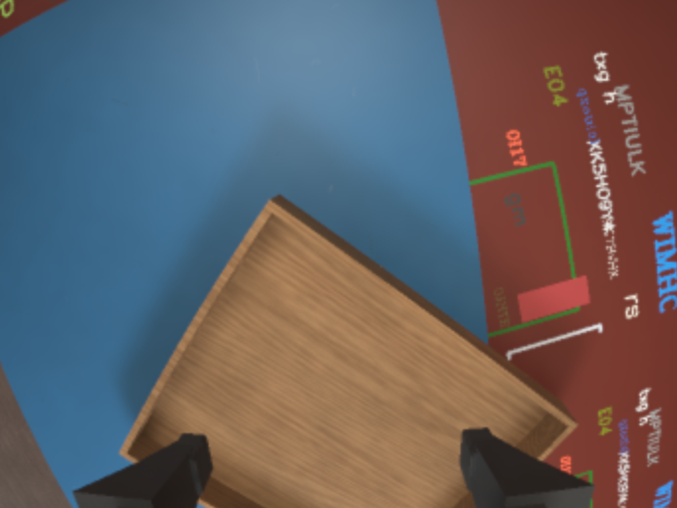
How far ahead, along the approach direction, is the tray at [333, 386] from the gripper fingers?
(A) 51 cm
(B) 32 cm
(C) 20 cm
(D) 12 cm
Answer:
(D)
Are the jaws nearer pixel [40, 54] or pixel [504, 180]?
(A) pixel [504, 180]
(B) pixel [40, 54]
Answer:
(A)
